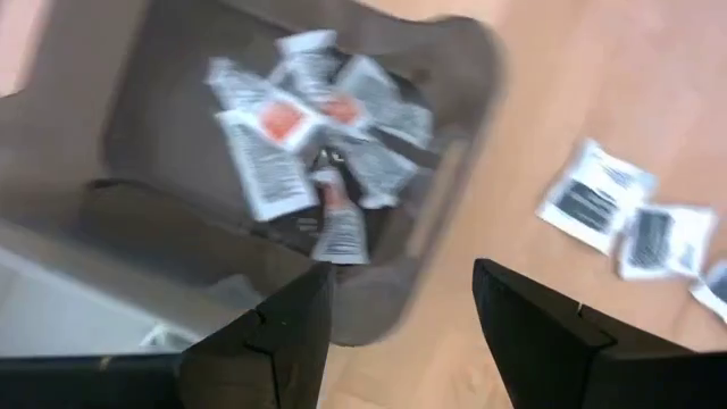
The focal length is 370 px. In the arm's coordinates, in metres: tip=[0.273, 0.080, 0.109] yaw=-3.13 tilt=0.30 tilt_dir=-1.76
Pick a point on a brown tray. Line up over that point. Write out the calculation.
Brown tray: at (165, 211)
Going straight down, the gripper lands at: (373, 230)
Error right in the picture ≈ -0.123 m
Error up in the picture ≈ 0.011 m
Picture right, in the arm's axes = (cos(yaw), sin(yaw)) = (cos(-3.13), sin(-3.13)) = (-1.000, -0.012)
Picture up, in the arm's axes = (-sin(yaw), cos(yaw)) = (0.012, -1.000)
Move = error right × picture right + error up × picture up = -0.123 × (-1.000, -0.012) + 0.011 × (0.012, -1.000) = (0.123, -0.010) m
New position = tip + move = (0.273, 0.080) + (0.123, -0.010) = (0.396, 0.070) m
Length of the move = √(0.123² + (-0.010)²) = 0.123 m
Lined up before moving (within 0.02 m)? 0.123 ≥ 0.02, so no
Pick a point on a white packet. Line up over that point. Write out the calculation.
White packet: at (592, 202)
Going straight down, the gripper lands at: (373, 230)
Error right in the picture ≈ 0.135 m
Error up in the picture ≈ 0.015 m
Picture right, in the arm's axes = (cos(yaw), sin(yaw)) = (cos(-3.13), sin(-3.13)) = (-1.000, -0.012)
Picture up, in the arm's axes = (-sin(yaw), cos(yaw)) = (0.012, -1.000)
Move = error right × picture right + error up × picture up = 0.135 × (-1.000, -0.012) + 0.015 × (0.012, -1.000) = (-0.135, -0.017) m
New position = tip + move = (0.273, 0.080) + (-0.135, -0.017) = (0.138, 0.063) m
Length of the move = √((-0.135)² + (-0.017)²) = 0.136 m
Lined up before moving (within 0.02 m)? 0.136 ≥ 0.02, so no
